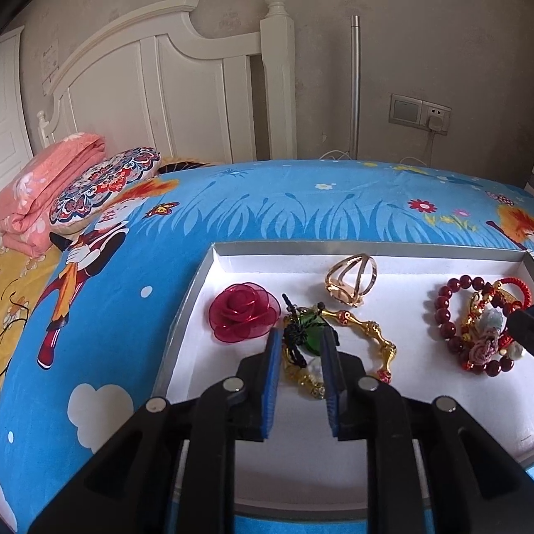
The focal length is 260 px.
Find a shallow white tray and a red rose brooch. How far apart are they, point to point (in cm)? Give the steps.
Shallow white tray: pixel (300, 475), depth: about 10.3 cm
Red rose brooch: pixel (245, 312), depth: about 15.3 cm
Difference across the image: about 8.8 cm
Depth difference = 15.3 - 10.3 = 5.0 cm
Total distance = sqrt(difference across the image^2 + depth difference^2) = sqrt(8.8^2 + 5.0^2) = 10.1 cm
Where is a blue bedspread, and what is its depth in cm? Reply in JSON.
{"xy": [164, 235], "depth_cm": 25.0}
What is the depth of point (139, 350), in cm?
15.6
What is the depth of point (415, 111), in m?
0.546
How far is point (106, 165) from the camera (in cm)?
53.0
